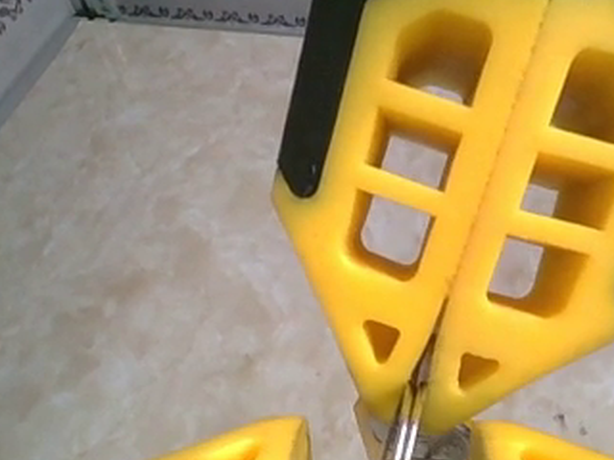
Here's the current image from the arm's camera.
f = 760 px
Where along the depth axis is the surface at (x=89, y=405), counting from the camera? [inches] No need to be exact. Its depth is about 23 in.
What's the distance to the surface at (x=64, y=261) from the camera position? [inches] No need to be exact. Its depth is about 27 in.
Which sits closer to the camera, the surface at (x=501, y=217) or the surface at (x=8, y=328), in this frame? The surface at (x=501, y=217) sits closer.
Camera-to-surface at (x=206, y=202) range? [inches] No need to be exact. Its depth is about 27 in.
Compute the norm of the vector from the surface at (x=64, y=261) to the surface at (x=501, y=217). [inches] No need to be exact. Roughly 25 in.
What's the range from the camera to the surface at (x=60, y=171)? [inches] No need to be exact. 29 in, roughly.
